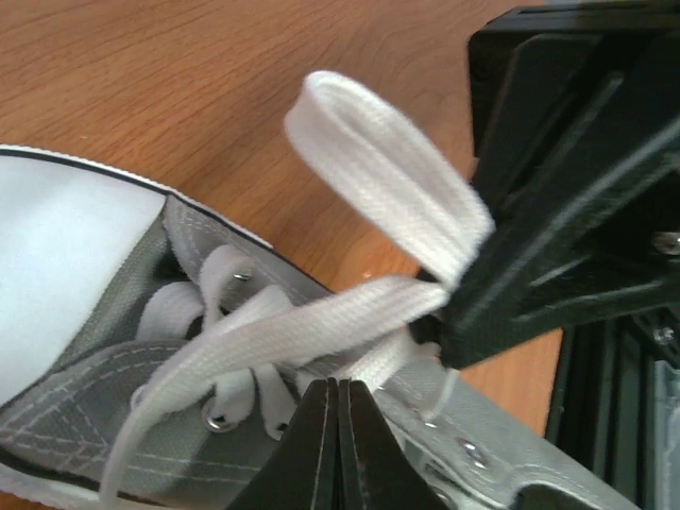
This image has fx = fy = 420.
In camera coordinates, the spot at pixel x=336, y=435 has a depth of seventy-one millimetres.
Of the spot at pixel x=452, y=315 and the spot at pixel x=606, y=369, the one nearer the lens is the spot at pixel x=452, y=315.
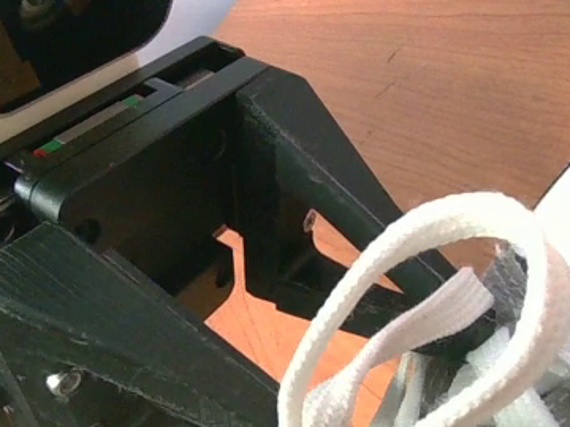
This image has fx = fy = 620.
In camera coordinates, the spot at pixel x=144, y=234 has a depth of one hundred forty-one millimetres.
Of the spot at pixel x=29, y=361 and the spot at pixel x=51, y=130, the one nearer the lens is the spot at pixel x=29, y=361.
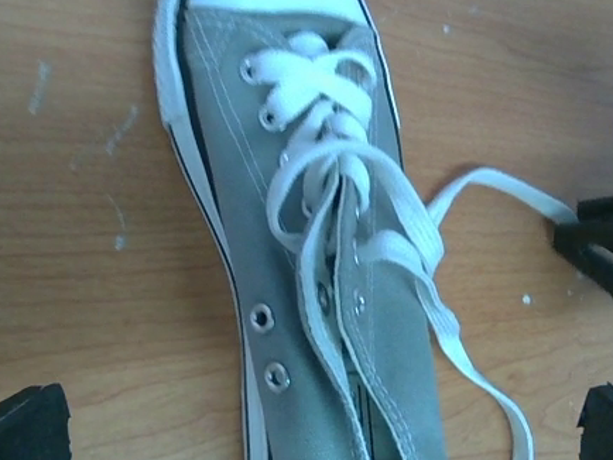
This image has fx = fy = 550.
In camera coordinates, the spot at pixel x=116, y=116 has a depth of one hundred ninety-nine millimetres.
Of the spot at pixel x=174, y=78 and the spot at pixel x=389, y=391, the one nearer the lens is the spot at pixel x=389, y=391.
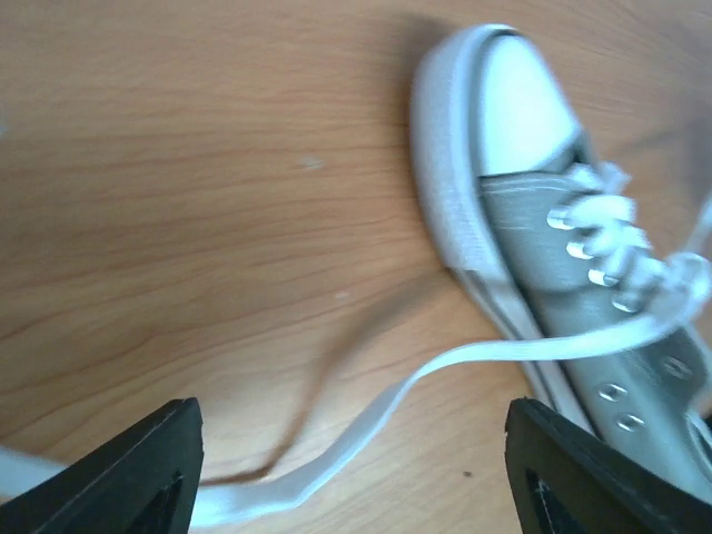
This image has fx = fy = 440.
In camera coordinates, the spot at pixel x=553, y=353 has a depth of one hundred seventy-four millimetres.
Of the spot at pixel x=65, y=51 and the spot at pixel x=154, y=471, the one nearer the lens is the spot at pixel x=154, y=471.
